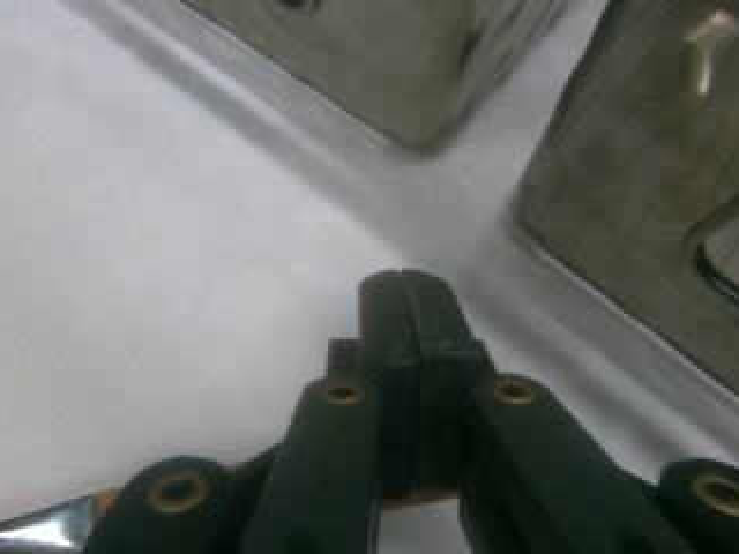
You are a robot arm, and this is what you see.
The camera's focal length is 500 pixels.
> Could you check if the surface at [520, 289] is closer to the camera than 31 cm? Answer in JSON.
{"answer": true}
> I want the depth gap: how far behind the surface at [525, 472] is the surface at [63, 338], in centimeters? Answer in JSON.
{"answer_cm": 6.9}
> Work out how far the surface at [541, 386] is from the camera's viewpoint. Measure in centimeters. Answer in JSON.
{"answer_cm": 7.2}
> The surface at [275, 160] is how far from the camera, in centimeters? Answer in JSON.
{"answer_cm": 14.1}
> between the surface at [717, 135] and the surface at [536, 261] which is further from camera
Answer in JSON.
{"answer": "surface at [536, 261]"}
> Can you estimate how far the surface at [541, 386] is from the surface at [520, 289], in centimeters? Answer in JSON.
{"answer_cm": 5.8}
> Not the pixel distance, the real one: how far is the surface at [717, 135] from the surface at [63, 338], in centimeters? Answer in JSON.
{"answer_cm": 14.3}
